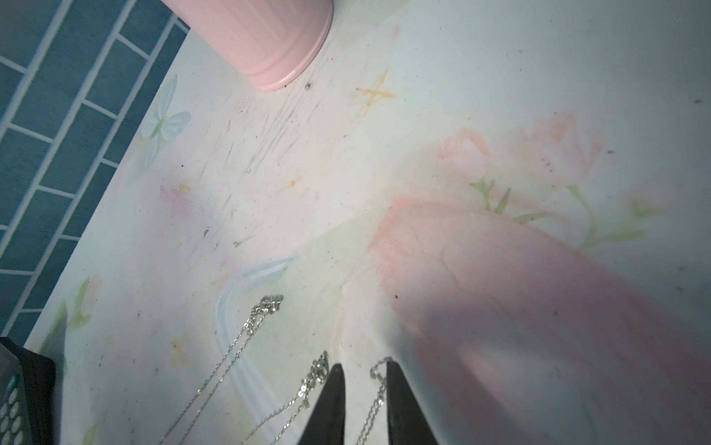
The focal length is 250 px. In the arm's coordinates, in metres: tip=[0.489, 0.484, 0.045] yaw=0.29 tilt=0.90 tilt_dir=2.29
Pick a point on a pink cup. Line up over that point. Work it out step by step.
Pink cup: pixel (267, 36)
Going straight down, the gripper lands at: (384, 364)
Error right in the image ≈ -0.061 m
Error up in the image ≈ 0.182 m
Image right, in the arm's axes = (cos(yaw), sin(yaw)) = (cos(0.29), sin(0.29)) = (0.958, 0.286)
Image up, in the arm's axes = (-sin(yaw), cos(yaw)) = (-0.286, 0.958)
Move = error right × image right + error up × image up = -0.061 × (0.958, 0.286) + 0.182 × (-0.286, 0.958) = (-0.110, 0.157) m
Target = tip + move = (0.489, 0.484) + (-0.110, 0.157) = (0.379, 0.641) m
Distance to move = √((-0.110)² + 0.157²) = 0.192 m
Already lined up (within 0.02 m)? 0.192 ≥ 0.02, so no
